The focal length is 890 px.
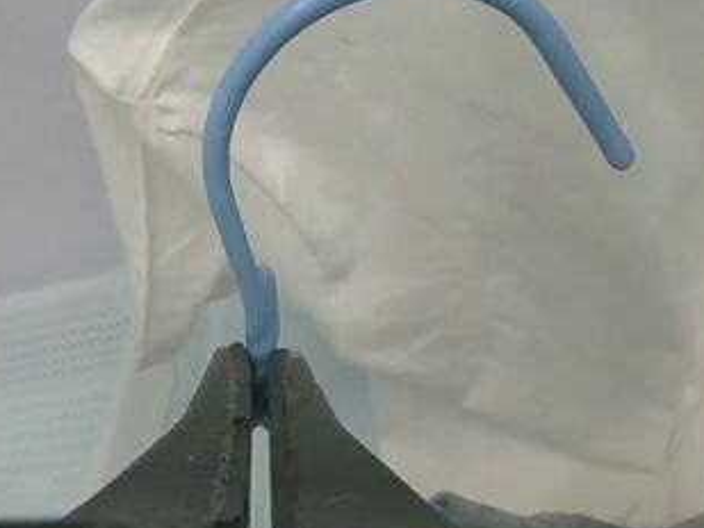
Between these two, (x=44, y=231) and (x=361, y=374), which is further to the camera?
(x=44, y=231)

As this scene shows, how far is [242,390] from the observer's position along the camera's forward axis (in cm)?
12.2

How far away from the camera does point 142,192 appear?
424mm

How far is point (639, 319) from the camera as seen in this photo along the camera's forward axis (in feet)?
1.619

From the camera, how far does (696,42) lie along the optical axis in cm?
41.0

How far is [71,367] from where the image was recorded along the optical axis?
0.803 metres

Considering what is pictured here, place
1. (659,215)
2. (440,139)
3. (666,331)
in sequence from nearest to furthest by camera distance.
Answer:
(440,139)
(659,215)
(666,331)

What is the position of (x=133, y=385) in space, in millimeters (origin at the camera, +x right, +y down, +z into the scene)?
(-161, 90, 644)

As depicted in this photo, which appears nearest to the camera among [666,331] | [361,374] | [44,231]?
[666,331]

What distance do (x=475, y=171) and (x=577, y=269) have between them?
0.085 meters

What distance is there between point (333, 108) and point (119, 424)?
32.6cm

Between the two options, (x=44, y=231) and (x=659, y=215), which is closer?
(x=659, y=215)

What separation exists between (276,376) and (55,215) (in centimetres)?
74.5

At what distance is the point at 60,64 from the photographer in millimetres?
705

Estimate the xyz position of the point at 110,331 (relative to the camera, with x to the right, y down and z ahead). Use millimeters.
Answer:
(-209, 58, 753)

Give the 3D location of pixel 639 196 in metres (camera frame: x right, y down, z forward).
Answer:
(0.137, -0.032, 0.442)

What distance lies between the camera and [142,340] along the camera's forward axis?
1.545 ft

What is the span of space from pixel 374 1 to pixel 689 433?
1.029ft

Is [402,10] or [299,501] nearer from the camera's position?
[299,501]

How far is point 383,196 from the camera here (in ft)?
1.423

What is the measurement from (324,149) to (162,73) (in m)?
0.082

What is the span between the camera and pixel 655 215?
1.480 ft

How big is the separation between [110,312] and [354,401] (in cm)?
22.5
